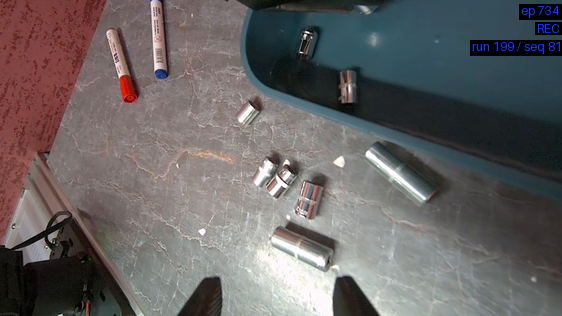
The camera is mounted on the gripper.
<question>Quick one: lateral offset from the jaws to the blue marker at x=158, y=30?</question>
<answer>0.157 meters left</answer>
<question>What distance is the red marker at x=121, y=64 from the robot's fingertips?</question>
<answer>0.406 meters</answer>
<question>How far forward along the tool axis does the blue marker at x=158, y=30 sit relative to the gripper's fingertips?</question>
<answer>0.323 meters</answer>
